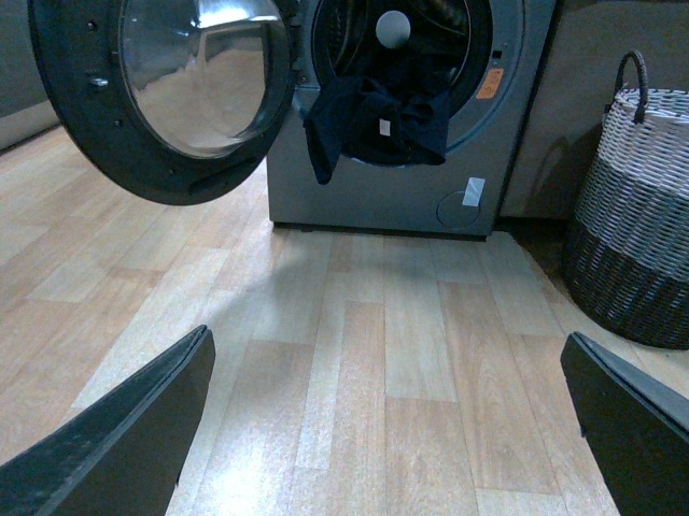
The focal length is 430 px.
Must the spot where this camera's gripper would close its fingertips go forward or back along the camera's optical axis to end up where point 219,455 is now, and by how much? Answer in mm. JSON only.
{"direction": "forward", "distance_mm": 531}

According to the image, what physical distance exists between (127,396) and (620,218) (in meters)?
0.975

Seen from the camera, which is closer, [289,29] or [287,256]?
[289,29]

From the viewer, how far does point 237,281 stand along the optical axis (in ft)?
3.259

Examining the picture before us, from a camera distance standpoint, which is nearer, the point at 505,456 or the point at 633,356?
the point at 505,456

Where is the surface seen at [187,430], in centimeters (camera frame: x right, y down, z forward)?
(-3.3, 3.6, 9.1)

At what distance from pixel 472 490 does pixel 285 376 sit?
35.1 cm

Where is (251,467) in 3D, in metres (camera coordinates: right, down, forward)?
(-0.135, 0.295, 0.620)

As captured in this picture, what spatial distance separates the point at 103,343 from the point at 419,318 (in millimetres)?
627

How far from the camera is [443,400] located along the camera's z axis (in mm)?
743

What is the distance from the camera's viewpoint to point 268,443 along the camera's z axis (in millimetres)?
654

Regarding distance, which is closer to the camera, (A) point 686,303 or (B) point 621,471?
(B) point 621,471

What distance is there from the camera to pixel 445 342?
0.869 m

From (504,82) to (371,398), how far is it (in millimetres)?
724

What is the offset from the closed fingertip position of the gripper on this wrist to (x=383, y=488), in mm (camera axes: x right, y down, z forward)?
(46, 300, 504)

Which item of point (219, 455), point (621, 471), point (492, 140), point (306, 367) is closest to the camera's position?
point (621, 471)

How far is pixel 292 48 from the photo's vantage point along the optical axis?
0.887 m

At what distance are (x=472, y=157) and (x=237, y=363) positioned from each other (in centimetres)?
72.0

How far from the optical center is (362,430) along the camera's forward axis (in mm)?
684

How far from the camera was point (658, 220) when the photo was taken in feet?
2.573

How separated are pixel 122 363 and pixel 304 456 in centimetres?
37.6

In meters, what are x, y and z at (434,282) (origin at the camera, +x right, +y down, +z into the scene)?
(0.217, 0.043, 1.035)

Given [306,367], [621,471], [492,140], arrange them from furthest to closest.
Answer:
[492,140] → [306,367] → [621,471]

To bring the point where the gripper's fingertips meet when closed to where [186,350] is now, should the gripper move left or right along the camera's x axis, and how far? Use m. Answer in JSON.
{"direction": "left", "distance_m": 0.043}

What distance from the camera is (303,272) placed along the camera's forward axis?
103.7 cm

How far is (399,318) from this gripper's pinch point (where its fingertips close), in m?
0.832

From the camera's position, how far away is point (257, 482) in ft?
1.978
